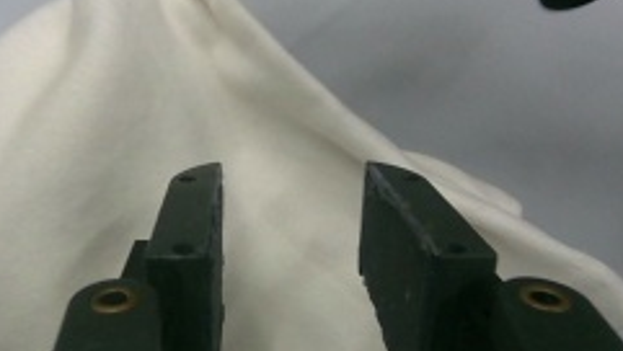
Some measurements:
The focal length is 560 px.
Please compare the surface at 109,298 and the surface at 582,37 and say which is nearer to the camera. Answer in a sentence. Answer: The surface at 109,298 and the surface at 582,37 differ in depth, and the closer of them is the surface at 109,298.
The surface at 50,65 is how far from the camera? Answer in a sentence. Answer: Along the camera's viewing axis, the surface at 50,65 is 13.7 cm out.
Which is the more distant of the surface at 37,161 and the surface at 120,290? Answer in a sentence. Answer: From the camera's viewpoint, the farther of the surface at 37,161 and the surface at 120,290 is the surface at 37,161.
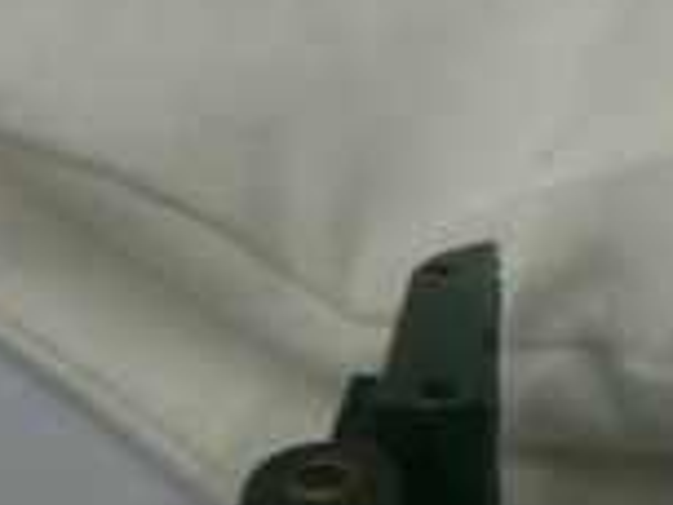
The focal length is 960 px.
Please compare the surface at 524,352 and the surface at 444,188 and say which is nearer to the camera. Answer in a sentence. Answer: The surface at 524,352 and the surface at 444,188 differ in depth, and the closer of them is the surface at 524,352.
The surface at 586,28 is how far from the camera? Answer in a sentence. Answer: Along the camera's viewing axis, the surface at 586,28 is 14.8 cm out.
Which is the more distant of the surface at 413,236 and the surface at 458,458? Answer in a sentence. Answer: From the camera's viewpoint, the farther of the surface at 413,236 and the surface at 458,458 is the surface at 413,236.
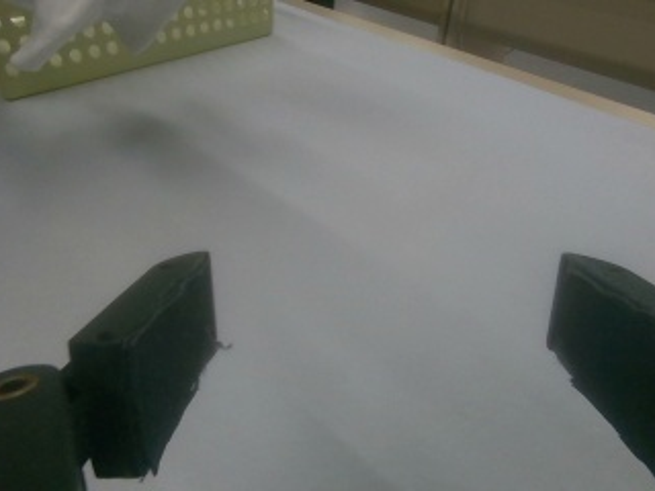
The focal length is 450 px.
Please compare the surface at 164,438 and the surface at 568,127 and say which is nearer to the camera. Answer in a sentence. Answer: The surface at 164,438 and the surface at 568,127 differ in depth, and the closer of them is the surface at 164,438.
The surface at 301,58 is how far from the camera? Answer in a sentence. Answer: Along the camera's viewing axis, the surface at 301,58 is 43.4 cm out.
Which is the more distant of the surface at 301,154 and the surface at 295,54? Answer in a sentence. Answer: From the camera's viewpoint, the farther of the surface at 301,154 and the surface at 295,54 is the surface at 295,54.
